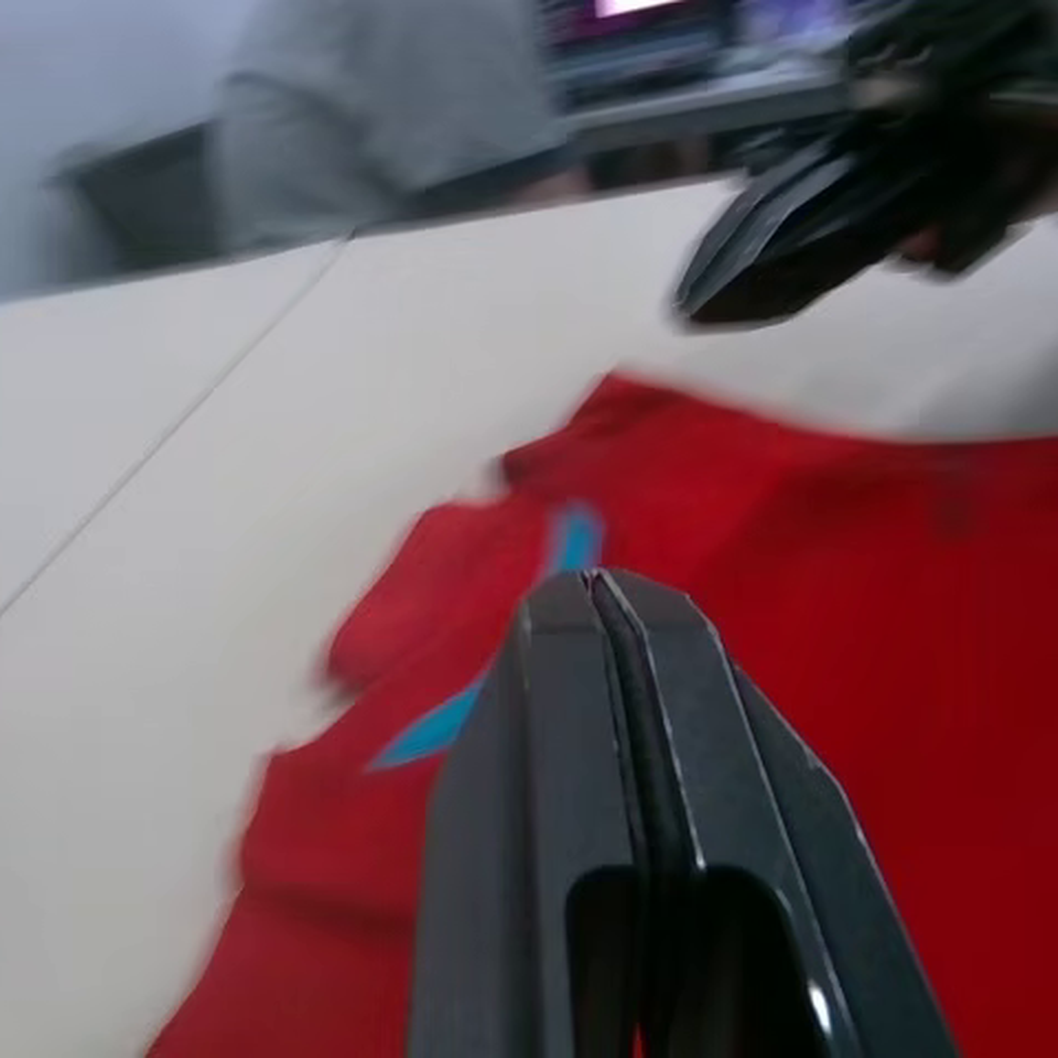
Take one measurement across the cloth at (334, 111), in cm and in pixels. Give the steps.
Actual span ~ 33.0 cm
Edges: (215, 135), (543, 70)
Apparent span = sqrt((543 - 215)**2 + (135 - 70)**2) = 334 px
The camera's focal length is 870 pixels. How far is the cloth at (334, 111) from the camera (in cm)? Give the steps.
Depth = focal length * actual span / apparent span = 870 * 33.0 / 334 = 86.0 cm
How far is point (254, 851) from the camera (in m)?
0.179
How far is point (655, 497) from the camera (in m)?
0.254
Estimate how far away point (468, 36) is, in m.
0.794
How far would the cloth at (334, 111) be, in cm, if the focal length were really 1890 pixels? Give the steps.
Depth = focal length * actual span / apparent span = 1890 * 33.0 / 334 = 186.7 cm
